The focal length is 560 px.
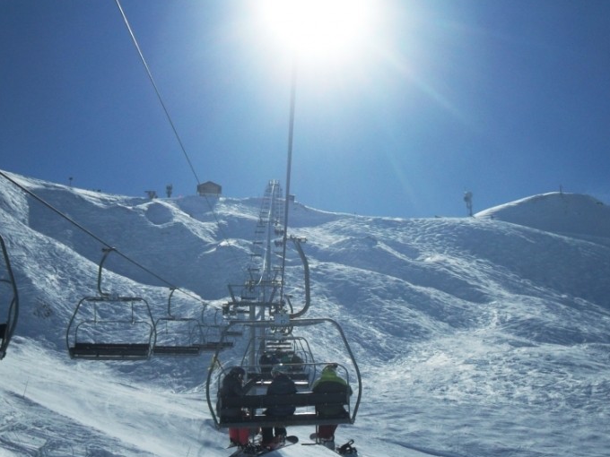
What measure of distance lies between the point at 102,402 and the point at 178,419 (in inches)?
138

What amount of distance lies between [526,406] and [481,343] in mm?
8166

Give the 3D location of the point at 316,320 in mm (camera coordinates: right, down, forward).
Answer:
(177, 1410, 8568)

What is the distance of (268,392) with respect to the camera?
25.7ft

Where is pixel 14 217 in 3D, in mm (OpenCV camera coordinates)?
(-24718, -949, 48972)

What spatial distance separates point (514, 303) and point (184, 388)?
28627 mm

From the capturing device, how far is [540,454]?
23.5m

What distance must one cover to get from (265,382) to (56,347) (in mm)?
26942

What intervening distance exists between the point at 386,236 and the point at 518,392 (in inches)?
1327

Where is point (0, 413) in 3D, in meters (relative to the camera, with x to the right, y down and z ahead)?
(-10.03, 6.12, 18.95)

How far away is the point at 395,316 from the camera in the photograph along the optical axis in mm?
40810

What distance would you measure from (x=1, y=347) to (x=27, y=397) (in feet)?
60.4

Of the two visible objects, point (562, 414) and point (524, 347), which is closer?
point (562, 414)

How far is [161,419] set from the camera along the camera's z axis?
22.5 m

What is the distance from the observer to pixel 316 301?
41.6 m

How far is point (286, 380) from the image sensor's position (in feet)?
25.9

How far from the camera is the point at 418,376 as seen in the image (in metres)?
32.6

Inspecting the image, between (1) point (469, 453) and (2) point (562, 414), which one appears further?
(2) point (562, 414)

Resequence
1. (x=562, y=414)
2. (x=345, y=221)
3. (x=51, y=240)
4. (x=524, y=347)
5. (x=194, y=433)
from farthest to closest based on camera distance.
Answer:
(x=345, y=221)
(x=51, y=240)
(x=524, y=347)
(x=562, y=414)
(x=194, y=433)

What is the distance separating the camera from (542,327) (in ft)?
132

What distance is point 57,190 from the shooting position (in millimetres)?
63241

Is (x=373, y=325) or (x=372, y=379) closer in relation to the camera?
(x=372, y=379)

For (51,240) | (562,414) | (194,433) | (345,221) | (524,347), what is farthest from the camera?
(345,221)
